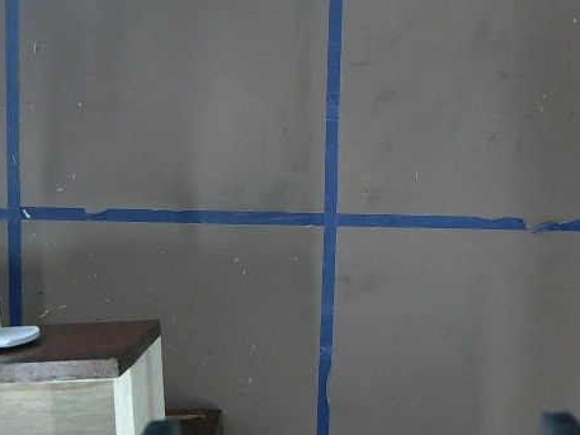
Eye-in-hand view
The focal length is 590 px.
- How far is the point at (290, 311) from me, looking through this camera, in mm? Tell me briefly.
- The point at (290, 311) appears at a camera distance of 463mm.
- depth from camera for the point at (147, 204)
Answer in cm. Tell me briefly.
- In camera coordinates, the point at (147, 204) has a depth of 45.6cm.
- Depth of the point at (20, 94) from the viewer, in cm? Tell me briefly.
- The point at (20, 94) has a depth from the camera of 44.9cm.
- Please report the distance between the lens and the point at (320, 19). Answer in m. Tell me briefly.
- The point at (320, 19) appears at a camera distance of 0.439m.
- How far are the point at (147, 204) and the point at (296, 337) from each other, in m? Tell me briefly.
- The distance separating the point at (147, 204) and the point at (296, 337) is roughly 0.155m.
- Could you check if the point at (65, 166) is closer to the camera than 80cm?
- Yep.
